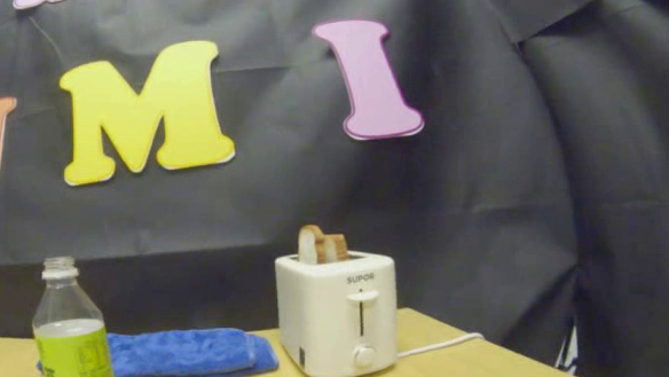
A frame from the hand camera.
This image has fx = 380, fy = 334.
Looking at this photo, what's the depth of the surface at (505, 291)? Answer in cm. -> 69.5cm
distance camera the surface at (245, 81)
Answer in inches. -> 27.6in
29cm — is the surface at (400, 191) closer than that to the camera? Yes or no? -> No
